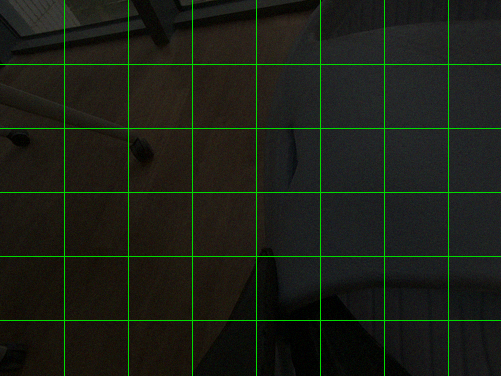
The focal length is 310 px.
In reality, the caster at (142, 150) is 4.8 cm wide.
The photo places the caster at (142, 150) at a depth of 80.2 cm.
